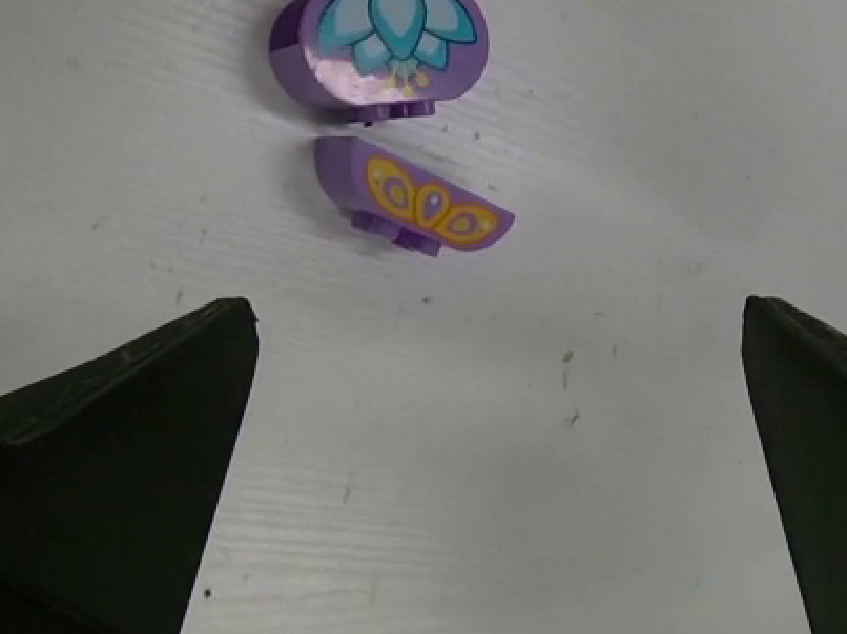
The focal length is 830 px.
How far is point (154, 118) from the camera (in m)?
0.242
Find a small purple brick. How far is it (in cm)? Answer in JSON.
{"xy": [396, 202], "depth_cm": 25.4}
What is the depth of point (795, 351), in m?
0.123
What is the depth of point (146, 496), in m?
0.109
